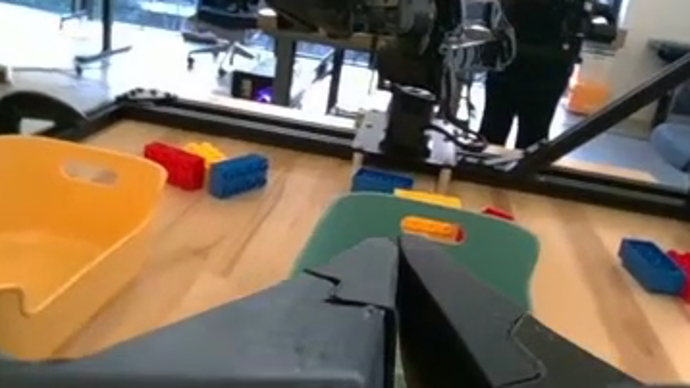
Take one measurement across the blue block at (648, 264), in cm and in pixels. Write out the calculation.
Physical size ≈ 6.9 cm
Edges: (623, 239), (678, 294)
Size in pixels = √((678 − 623)² + (294 − 239)²) = 78 px
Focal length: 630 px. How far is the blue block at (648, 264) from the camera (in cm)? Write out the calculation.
Distance = focal length × physical size ÷ size in pixels = 630 × 6.9 ÷ 78 = 55.7 cm
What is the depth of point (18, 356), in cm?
31.6
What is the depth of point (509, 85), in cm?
212.7
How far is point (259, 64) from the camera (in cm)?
284.2
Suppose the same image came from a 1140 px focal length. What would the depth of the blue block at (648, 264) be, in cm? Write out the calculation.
Distance = focal length × physical size ÷ size in pixels = 1140 × 6.9 ÷ 78 = 100.8 cm
